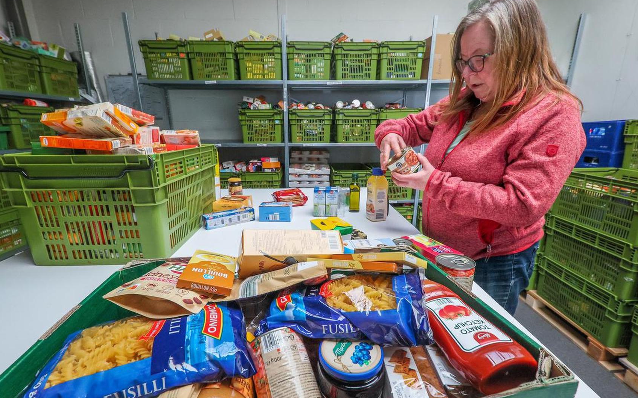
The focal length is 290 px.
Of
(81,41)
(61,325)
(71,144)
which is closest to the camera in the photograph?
(61,325)

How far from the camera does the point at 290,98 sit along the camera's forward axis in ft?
9.17

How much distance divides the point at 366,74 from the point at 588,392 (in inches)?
95.4

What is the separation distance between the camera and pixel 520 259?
0.99 meters

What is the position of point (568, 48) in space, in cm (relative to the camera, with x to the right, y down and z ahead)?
(214, -130, 251)

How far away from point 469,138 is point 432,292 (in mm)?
606

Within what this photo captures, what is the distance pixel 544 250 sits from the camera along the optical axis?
81.2 inches

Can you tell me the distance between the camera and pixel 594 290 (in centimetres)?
172

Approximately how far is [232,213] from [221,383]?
2.98 ft

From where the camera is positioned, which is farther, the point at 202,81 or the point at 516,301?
the point at 202,81

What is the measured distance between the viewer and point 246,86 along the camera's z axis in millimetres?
2838

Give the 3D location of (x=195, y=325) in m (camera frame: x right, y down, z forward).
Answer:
(-0.18, 0.19, 0.42)

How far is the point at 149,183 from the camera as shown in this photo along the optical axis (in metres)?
0.84

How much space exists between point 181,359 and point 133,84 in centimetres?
338

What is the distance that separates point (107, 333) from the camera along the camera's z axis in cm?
44

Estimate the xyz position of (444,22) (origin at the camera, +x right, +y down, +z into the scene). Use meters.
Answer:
(1.28, -1.81, 2.97)

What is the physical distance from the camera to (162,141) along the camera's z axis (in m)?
1.21

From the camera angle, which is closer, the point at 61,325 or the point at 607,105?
the point at 61,325

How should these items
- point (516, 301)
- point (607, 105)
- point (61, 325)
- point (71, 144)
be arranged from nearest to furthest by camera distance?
point (61, 325)
point (71, 144)
point (516, 301)
point (607, 105)

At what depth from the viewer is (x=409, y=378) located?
40cm

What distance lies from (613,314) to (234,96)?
3.36m

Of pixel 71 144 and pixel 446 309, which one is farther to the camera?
pixel 71 144

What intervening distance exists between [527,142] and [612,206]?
51.5 inches
